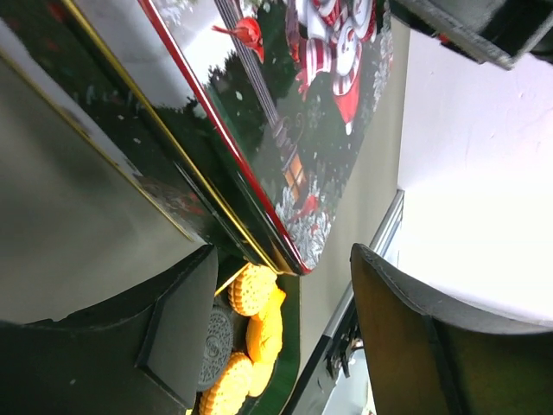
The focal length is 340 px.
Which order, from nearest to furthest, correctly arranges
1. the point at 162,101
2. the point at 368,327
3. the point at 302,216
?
the point at 162,101 → the point at 368,327 → the point at 302,216

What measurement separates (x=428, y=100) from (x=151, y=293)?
613mm

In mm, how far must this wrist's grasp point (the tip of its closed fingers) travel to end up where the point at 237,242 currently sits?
21

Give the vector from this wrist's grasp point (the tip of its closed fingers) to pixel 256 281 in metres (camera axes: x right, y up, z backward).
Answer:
(-0.018, -0.030, -0.077)

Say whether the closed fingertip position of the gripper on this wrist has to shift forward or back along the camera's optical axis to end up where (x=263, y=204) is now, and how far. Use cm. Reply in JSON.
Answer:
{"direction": "back", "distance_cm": 3.6}

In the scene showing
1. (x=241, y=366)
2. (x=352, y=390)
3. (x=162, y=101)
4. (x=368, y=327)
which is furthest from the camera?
(x=352, y=390)

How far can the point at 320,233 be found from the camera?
0.154 m

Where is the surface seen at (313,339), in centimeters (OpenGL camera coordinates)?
(4.0, -16.1, -41.4)

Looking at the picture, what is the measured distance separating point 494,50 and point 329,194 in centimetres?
8.5

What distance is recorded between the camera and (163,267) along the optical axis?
6.73 inches

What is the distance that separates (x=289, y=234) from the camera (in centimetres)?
13.0

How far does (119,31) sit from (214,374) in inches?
7.11

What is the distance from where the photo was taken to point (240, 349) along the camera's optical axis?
0.251 meters

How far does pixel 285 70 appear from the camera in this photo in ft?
0.357

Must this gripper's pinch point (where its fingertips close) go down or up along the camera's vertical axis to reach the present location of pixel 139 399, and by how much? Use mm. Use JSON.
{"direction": "down", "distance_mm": 23}

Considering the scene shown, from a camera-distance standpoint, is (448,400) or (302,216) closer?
(448,400)

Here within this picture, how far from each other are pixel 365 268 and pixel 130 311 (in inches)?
3.02

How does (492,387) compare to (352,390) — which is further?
(352,390)

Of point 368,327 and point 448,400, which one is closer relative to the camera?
point 448,400

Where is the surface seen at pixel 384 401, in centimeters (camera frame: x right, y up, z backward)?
(3.0, -5.6, -9.7)

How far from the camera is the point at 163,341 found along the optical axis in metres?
0.083

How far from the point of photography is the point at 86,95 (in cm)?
9.2

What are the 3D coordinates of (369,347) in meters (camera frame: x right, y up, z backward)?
(0.030, -0.047, -0.114)

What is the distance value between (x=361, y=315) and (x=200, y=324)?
0.192 feet

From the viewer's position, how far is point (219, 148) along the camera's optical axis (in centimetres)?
9.3

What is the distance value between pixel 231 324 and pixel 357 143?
0.130 metres

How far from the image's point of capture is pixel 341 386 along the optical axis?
579 mm
